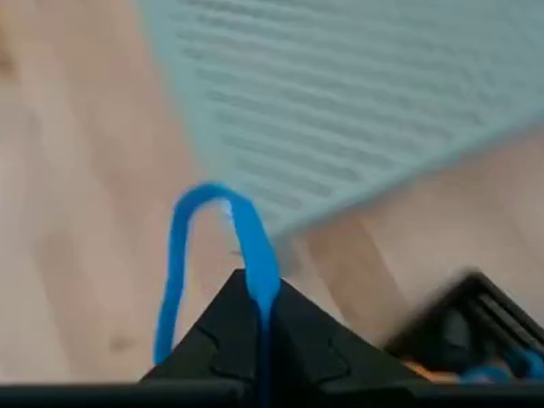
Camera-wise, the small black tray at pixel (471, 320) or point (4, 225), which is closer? small black tray at pixel (471, 320)
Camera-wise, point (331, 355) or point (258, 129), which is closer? point (331, 355)
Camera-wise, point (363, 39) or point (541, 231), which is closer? point (363, 39)
